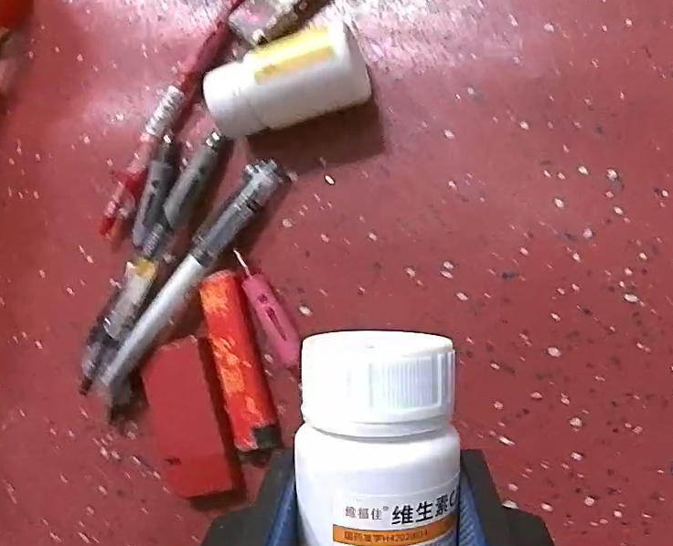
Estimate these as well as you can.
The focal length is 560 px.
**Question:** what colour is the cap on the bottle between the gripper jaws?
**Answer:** white

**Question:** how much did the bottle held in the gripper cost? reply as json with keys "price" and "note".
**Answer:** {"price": null, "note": "can't tell the price from the photo"}

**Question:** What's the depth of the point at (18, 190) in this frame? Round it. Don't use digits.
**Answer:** Thirteen inches

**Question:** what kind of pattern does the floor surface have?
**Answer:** it's covered in scattered little pale specks.

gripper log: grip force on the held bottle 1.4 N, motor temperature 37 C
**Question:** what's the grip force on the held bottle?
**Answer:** 1.4 N

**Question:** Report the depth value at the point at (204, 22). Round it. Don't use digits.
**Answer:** Twelve inches

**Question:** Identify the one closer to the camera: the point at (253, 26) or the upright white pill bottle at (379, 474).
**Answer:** The upright white pill bottle at (379, 474)

